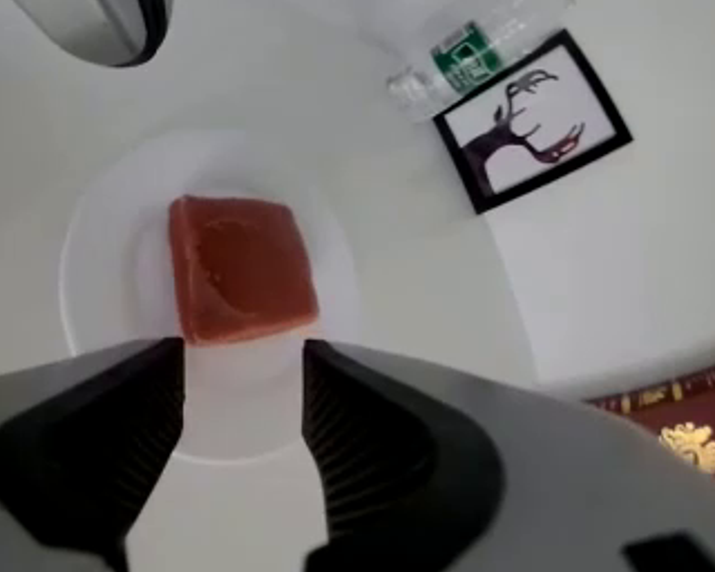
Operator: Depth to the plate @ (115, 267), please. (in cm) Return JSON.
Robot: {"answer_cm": 10.6}
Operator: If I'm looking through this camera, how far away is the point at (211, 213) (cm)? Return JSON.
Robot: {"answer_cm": 12.3}
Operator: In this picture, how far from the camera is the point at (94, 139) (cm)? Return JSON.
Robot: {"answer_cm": 10.6}
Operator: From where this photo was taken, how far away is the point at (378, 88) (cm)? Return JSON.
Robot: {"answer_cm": 33.8}
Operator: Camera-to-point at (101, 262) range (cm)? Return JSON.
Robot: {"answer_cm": 10.2}
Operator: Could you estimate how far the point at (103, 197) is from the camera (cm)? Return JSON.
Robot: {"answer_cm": 10.4}
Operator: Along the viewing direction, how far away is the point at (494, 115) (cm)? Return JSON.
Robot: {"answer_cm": 39.8}
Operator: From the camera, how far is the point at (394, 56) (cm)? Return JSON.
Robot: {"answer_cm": 41.9}
